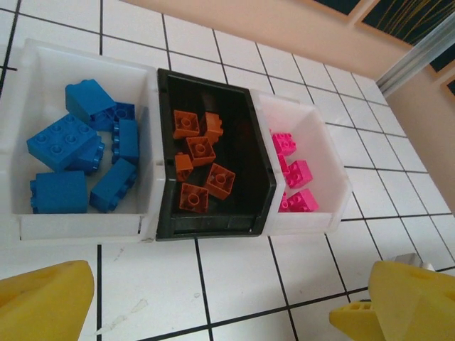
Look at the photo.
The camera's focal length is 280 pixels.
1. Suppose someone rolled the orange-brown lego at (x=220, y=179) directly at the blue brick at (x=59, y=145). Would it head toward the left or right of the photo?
left
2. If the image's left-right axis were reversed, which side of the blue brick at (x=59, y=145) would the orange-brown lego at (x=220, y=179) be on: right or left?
left
